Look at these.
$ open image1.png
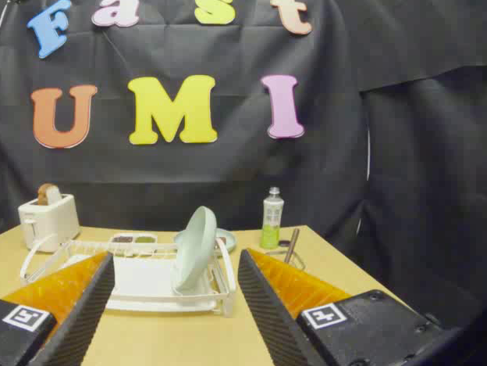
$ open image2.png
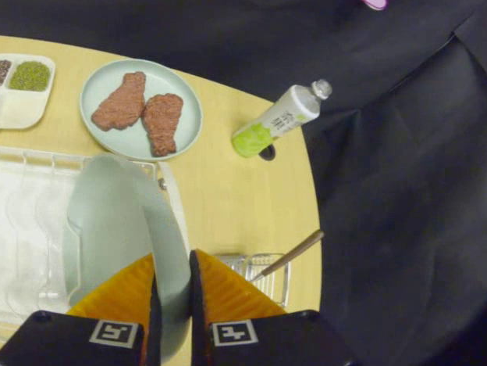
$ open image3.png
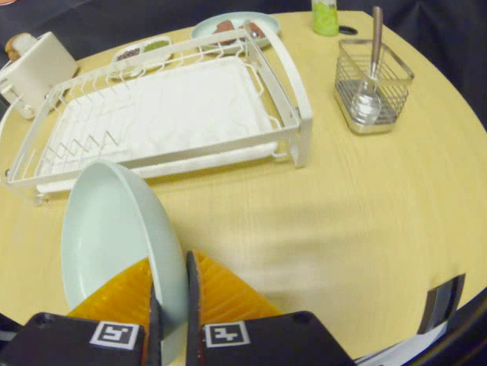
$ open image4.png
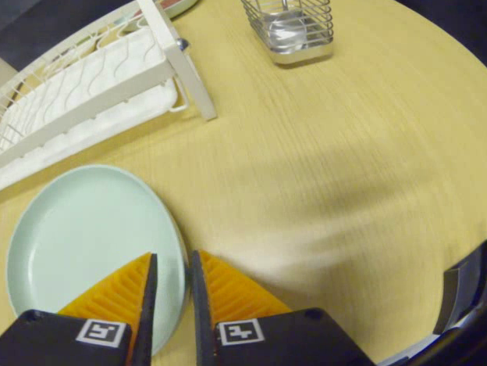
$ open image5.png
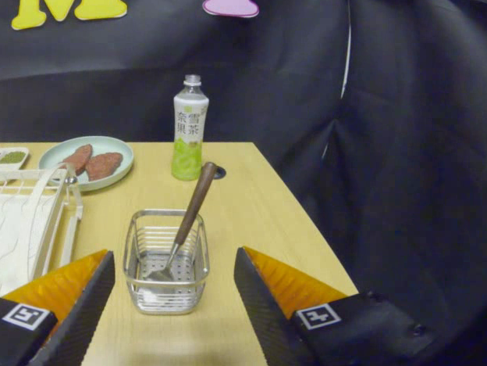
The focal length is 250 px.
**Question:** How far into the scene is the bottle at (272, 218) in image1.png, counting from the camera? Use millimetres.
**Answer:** 750 millimetres

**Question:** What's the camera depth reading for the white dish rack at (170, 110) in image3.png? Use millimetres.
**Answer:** 355 millimetres

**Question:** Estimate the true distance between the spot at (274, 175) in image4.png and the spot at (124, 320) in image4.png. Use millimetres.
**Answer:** 141 millimetres

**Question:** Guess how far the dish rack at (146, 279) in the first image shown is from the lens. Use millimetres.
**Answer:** 508 millimetres

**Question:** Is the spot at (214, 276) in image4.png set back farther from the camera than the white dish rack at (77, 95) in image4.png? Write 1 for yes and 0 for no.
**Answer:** 0

